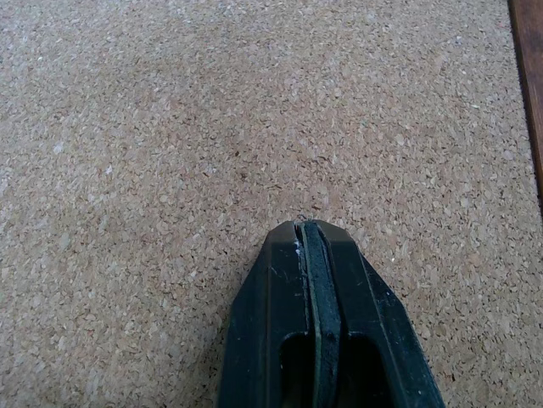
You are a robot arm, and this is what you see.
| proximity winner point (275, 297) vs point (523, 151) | point (275, 297) |
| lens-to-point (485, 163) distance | 11.3 cm |
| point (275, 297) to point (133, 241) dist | 6.4 cm |
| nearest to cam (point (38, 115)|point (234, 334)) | point (234, 334) |
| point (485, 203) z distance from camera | 10.7 cm |
